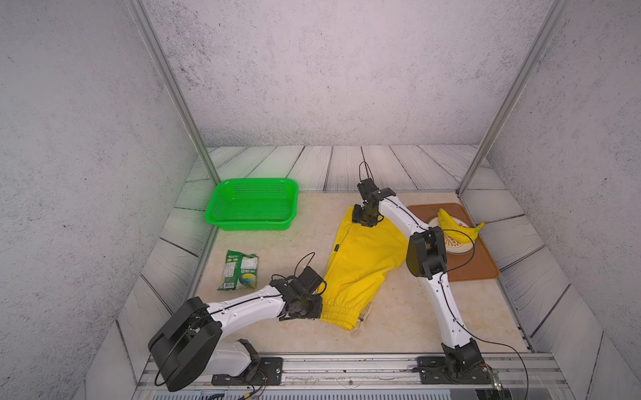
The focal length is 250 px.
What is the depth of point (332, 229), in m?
1.085
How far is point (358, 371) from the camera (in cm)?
75.7
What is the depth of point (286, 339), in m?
0.813
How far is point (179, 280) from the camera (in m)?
0.927
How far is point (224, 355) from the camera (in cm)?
53.8
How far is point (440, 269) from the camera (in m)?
0.677
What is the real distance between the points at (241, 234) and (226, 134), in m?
0.420
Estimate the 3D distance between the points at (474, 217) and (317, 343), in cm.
90.1
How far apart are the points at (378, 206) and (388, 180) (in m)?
0.456
